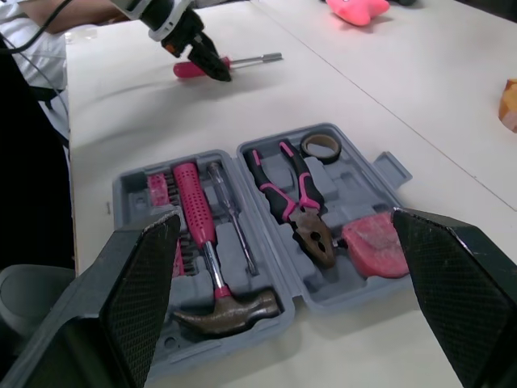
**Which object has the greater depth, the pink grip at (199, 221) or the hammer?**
the pink grip

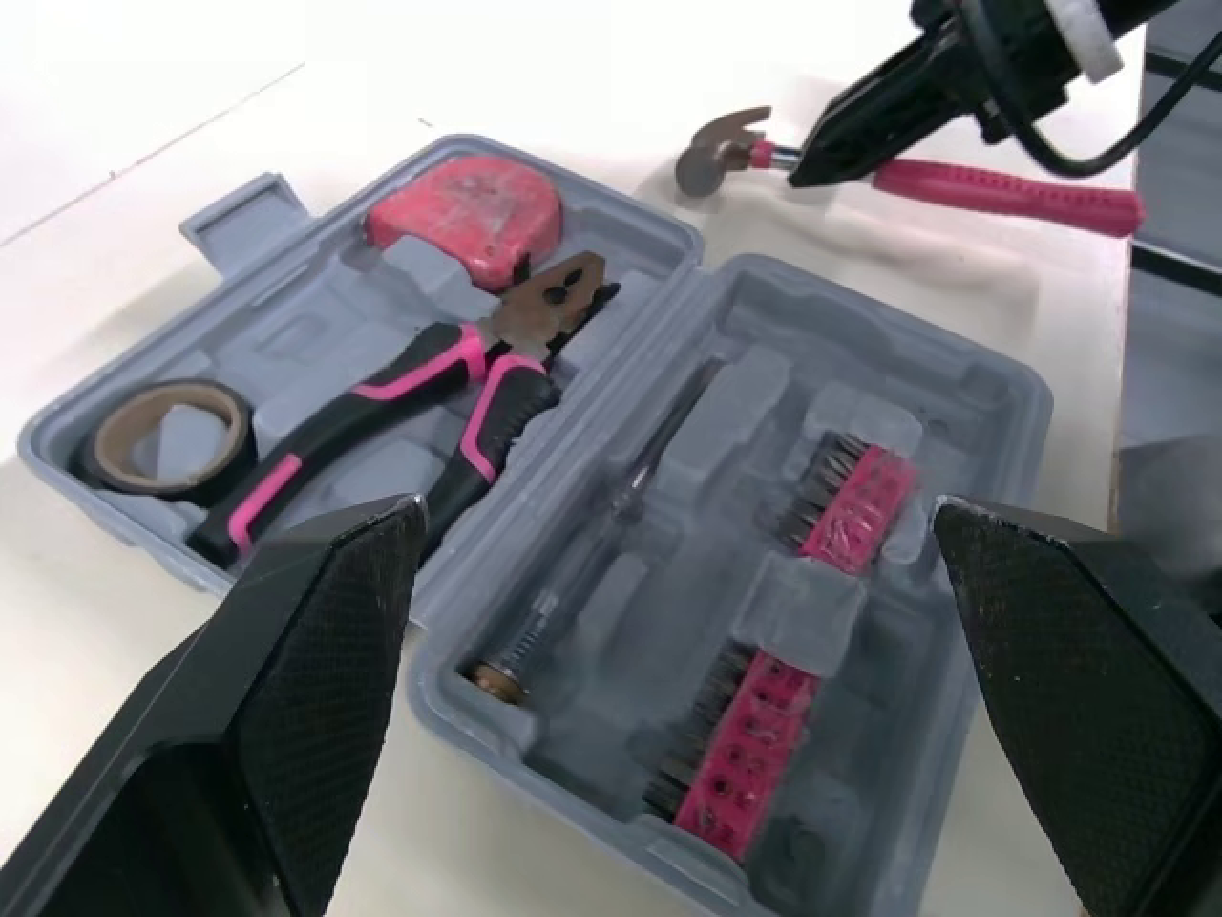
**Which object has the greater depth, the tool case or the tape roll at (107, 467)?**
the tool case

